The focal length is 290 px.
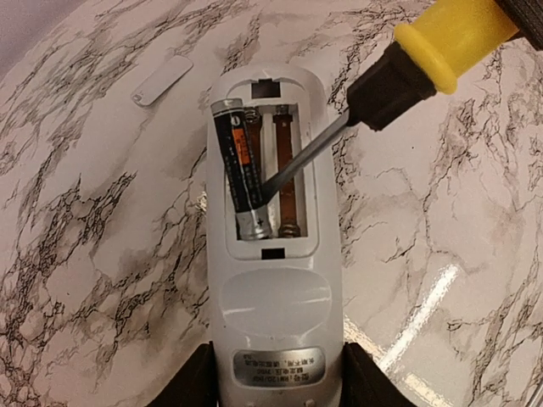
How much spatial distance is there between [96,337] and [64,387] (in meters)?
0.06

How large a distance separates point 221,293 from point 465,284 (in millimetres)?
183

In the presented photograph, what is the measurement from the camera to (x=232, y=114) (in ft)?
0.27

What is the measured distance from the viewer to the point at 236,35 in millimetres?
236

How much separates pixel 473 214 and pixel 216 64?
24.8 centimetres

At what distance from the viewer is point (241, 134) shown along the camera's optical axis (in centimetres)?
8.2

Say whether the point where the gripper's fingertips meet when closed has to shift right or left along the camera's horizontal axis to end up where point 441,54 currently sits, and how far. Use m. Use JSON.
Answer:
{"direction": "right", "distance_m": 0.031}

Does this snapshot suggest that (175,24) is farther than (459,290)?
Yes

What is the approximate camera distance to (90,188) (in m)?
0.20

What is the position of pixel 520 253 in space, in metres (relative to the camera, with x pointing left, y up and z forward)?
(-0.204, -0.036, 0.178)

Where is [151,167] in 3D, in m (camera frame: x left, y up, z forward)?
(0.095, 0.032, 0.202)

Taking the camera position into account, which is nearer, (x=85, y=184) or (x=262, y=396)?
(x=262, y=396)

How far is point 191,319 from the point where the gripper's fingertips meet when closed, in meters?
0.10

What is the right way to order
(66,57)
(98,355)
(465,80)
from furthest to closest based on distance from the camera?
(66,57) → (465,80) → (98,355)

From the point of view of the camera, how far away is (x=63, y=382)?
159 millimetres

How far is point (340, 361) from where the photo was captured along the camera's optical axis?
0.08 m

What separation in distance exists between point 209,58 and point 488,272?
0.965 feet

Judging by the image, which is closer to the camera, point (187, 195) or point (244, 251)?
point (244, 251)

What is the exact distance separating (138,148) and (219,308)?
174mm

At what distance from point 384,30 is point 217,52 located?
167 millimetres

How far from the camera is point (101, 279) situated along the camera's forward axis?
7.13 inches

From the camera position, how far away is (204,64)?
0.745 ft

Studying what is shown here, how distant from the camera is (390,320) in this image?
0.17 meters

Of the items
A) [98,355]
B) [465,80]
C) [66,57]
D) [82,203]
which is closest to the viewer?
[98,355]

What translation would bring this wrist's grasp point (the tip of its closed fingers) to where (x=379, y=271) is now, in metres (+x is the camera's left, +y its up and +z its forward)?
(-0.067, 0.012, 0.086)

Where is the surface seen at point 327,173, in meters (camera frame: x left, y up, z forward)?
(-0.017, 0.012, 0.092)

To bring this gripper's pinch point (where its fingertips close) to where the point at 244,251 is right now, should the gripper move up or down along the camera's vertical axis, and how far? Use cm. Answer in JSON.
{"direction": "up", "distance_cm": 4.1}
